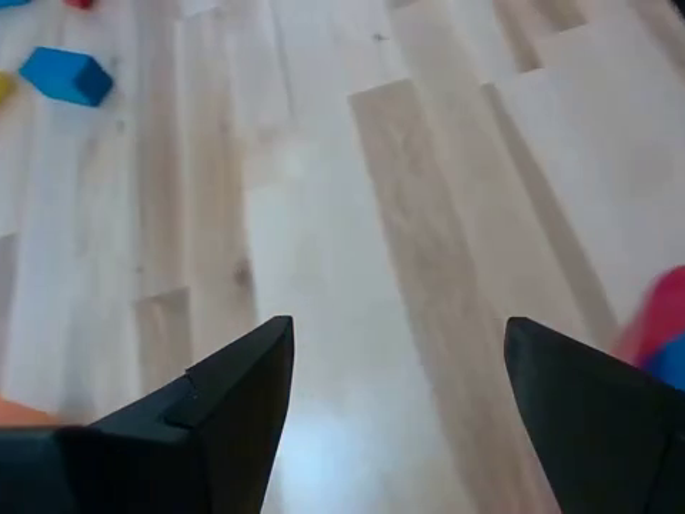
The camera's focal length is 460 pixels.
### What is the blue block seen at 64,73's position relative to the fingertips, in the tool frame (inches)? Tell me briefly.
The move is 9.6 in left, 2.8 in up and 11.6 in forward.

